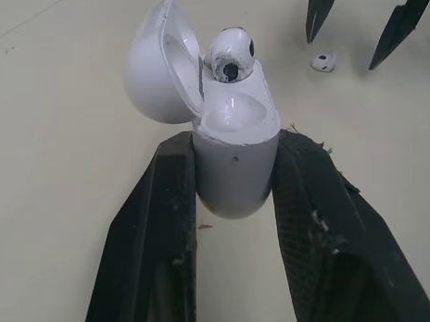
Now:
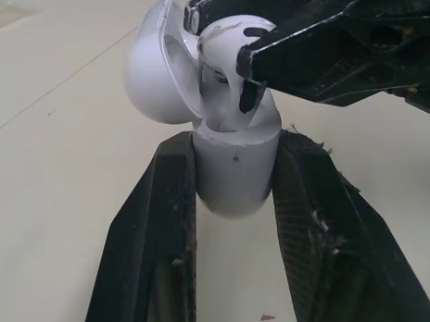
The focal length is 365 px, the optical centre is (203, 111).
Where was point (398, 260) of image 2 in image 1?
on the gripper
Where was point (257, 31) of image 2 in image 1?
on the gripper
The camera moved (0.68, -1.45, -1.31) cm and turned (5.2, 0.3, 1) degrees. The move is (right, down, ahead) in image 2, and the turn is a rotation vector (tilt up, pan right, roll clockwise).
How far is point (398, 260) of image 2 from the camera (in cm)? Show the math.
Match in image 1: it moves with the camera, so can't triangulate
Depth ~ 5.9 cm
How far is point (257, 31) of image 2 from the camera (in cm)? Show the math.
Match in image 1: it moves with the camera, so can't triangulate
Depth ~ 7.0 cm
